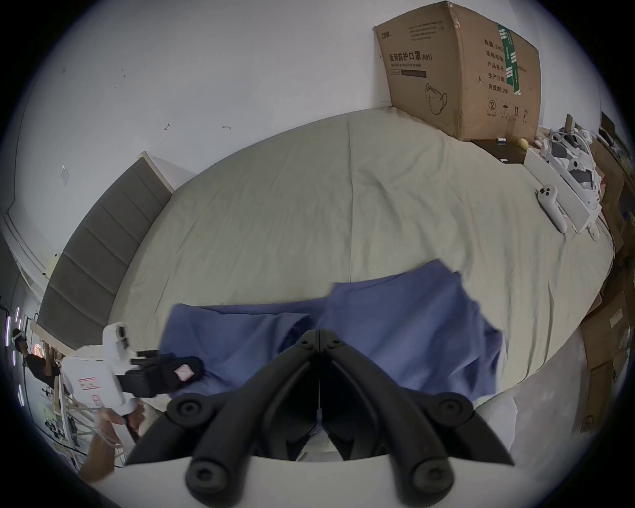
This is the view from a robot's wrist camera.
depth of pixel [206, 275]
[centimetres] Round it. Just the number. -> 36
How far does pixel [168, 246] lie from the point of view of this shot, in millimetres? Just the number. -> 513
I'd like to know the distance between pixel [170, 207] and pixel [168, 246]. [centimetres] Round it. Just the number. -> 46
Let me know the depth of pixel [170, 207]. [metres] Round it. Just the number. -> 0.80
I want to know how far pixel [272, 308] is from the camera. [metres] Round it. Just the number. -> 0.27
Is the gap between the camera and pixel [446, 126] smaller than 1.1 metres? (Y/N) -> Y
